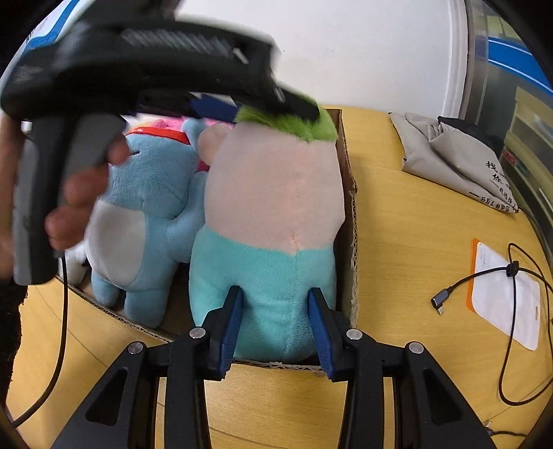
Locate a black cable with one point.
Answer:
(485, 272)

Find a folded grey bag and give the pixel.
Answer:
(456, 159)

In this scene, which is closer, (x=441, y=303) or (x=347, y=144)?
(x=441, y=303)

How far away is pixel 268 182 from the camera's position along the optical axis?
0.359 ft

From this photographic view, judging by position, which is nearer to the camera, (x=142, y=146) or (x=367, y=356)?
(x=367, y=356)

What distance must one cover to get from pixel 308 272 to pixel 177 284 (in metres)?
0.156

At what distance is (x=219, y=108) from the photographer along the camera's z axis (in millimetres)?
136

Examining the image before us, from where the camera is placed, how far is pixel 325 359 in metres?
0.072

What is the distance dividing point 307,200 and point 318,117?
0.167ft

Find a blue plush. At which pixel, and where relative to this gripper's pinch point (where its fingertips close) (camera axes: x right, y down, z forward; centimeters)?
(152, 204), offset (-10.2, -6.5, 2.5)

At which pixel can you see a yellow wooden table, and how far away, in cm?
[415, 221], 23.9 cm

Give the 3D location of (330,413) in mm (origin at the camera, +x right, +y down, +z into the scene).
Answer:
(46, 142, 123)

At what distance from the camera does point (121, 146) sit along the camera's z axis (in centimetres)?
7.8

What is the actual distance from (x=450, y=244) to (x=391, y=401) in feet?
0.680

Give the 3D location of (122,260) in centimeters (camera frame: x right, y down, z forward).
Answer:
(-12.6, 1.9, 14.3)

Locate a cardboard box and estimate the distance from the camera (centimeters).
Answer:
(349, 214), 14.5 centimeters

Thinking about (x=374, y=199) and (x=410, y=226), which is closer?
(x=410, y=226)

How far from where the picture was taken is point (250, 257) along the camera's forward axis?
11.3cm

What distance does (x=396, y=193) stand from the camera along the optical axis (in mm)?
277

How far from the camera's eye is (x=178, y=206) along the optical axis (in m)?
0.171

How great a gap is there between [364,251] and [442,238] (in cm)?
12.3

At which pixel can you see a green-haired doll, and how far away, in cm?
(273, 193), 10.9 cm

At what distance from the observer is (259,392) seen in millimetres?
141
